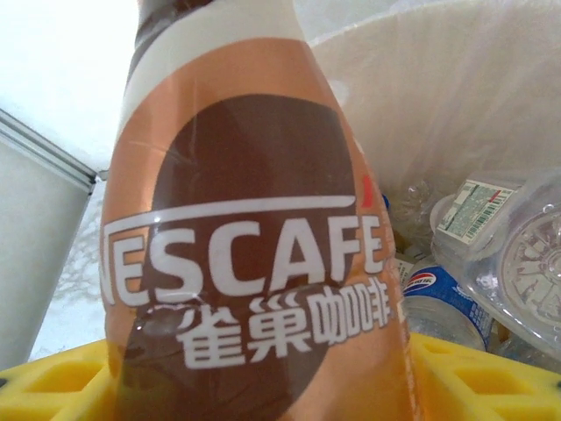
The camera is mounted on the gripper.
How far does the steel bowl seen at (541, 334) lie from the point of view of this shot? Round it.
no steel bowl in view
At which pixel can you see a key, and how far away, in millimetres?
not in view
